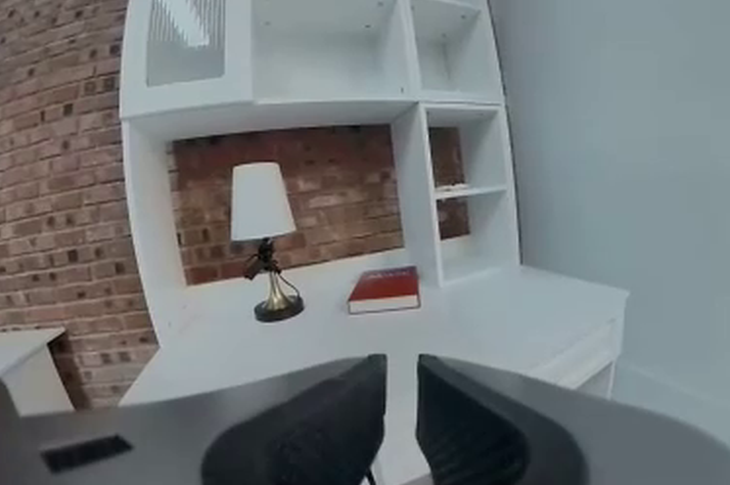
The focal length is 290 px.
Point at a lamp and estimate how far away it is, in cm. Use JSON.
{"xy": [261, 227], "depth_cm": 63.9}
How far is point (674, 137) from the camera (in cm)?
64.9
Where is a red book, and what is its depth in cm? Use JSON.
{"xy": [382, 290], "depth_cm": 73.7}
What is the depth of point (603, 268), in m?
0.903
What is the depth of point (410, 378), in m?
0.416
